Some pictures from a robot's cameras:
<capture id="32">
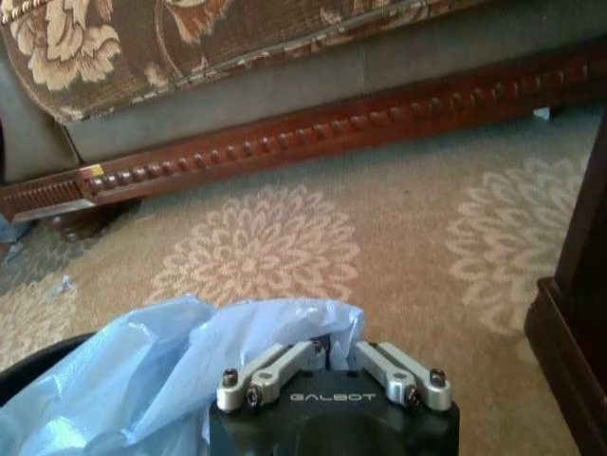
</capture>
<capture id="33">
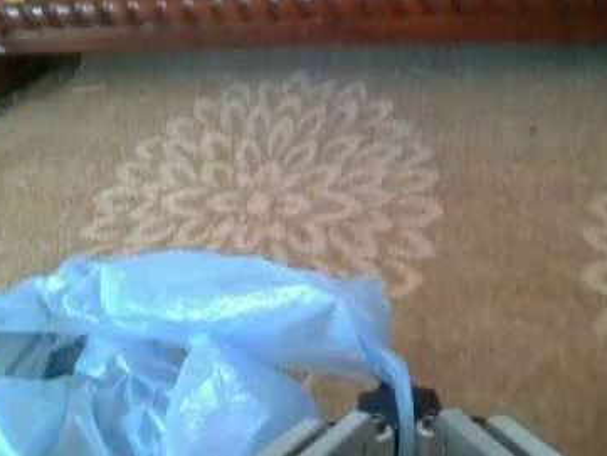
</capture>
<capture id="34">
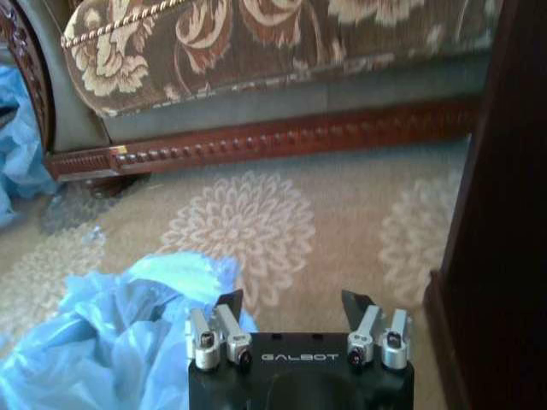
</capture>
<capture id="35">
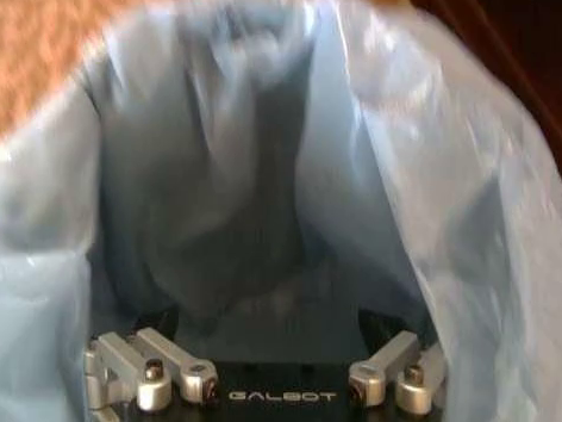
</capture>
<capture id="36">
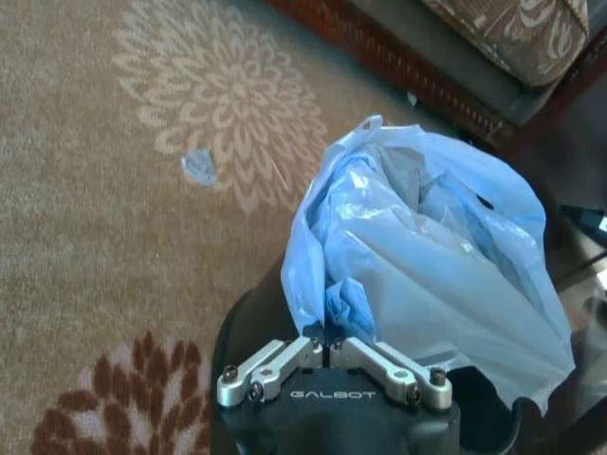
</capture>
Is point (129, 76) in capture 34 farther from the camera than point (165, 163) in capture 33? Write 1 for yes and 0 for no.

0

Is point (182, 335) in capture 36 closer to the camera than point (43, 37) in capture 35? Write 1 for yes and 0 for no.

1

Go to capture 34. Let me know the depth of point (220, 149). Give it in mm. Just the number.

817

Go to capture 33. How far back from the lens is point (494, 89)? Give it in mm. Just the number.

743

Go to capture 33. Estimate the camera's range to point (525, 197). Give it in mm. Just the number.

622

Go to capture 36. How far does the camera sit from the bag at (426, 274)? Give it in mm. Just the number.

215

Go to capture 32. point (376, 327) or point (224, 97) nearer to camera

point (376, 327)

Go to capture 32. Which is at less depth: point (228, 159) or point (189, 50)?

point (189, 50)

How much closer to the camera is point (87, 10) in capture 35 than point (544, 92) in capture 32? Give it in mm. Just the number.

120

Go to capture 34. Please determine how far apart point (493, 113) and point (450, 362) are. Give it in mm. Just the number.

276

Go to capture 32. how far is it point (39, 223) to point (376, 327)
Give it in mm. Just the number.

1064

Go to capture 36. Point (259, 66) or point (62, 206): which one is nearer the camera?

point (62, 206)

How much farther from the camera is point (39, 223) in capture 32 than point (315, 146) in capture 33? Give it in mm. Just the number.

218

